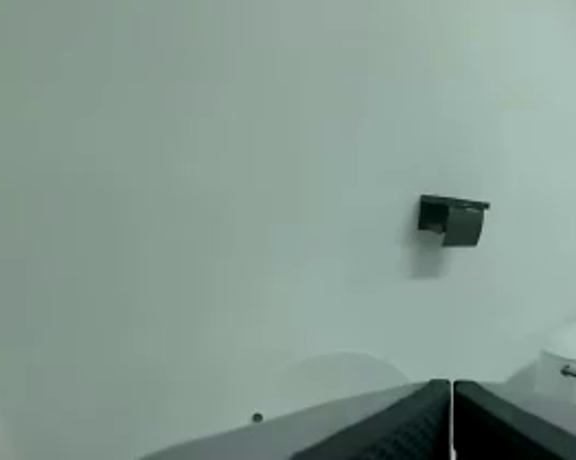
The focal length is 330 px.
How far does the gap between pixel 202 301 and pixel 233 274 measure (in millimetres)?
83

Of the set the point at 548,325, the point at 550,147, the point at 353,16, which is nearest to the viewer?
the point at 353,16

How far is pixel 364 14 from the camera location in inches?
28.38

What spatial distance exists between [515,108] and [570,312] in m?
1.00

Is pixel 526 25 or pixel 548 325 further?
pixel 548 325

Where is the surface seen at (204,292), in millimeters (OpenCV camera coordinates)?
(-175, 127, 736)

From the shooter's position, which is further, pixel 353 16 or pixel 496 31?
pixel 496 31

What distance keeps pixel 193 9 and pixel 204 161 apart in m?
0.31

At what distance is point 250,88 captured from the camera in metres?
0.70

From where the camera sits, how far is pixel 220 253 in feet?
2.41

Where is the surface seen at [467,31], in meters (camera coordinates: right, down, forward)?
(0.474, -0.602, 0.786)

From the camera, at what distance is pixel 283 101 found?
71.7 centimetres

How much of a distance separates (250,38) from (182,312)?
57.3 cm

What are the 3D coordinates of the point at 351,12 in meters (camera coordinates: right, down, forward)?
(0.111, -0.520, 0.714)

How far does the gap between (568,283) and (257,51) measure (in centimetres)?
144.5

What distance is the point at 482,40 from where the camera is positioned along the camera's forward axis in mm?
803

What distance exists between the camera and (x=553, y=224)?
3.222 ft

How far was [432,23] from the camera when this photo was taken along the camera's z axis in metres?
0.76

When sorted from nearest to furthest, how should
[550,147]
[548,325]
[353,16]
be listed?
[353,16]
[550,147]
[548,325]

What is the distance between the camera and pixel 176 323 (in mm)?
731

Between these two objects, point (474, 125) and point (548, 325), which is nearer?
point (474, 125)

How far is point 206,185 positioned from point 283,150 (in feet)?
0.56

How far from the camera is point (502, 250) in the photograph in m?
0.93
